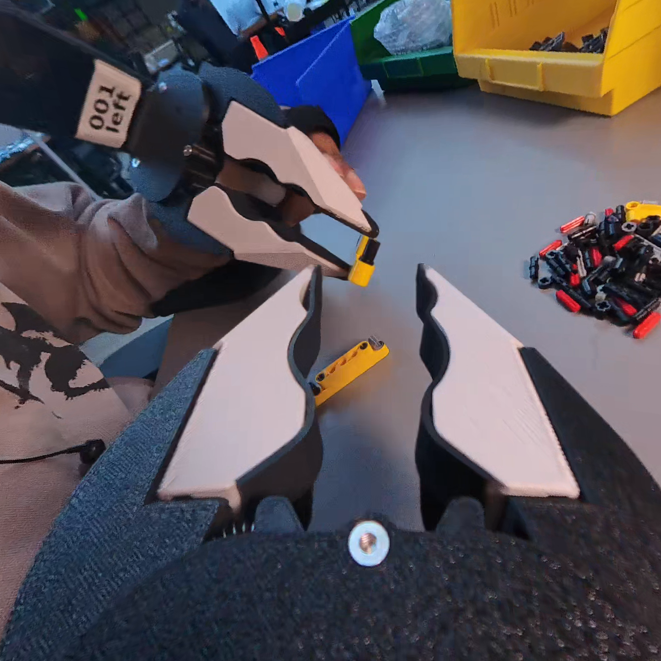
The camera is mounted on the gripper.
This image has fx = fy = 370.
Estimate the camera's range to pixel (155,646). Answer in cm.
4.8 cm.
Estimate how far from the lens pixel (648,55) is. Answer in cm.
23.3 cm.
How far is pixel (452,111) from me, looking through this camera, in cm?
40.7 cm.
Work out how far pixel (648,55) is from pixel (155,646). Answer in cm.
40.0 cm.
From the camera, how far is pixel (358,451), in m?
0.204 m.
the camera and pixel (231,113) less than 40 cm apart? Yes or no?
Yes.
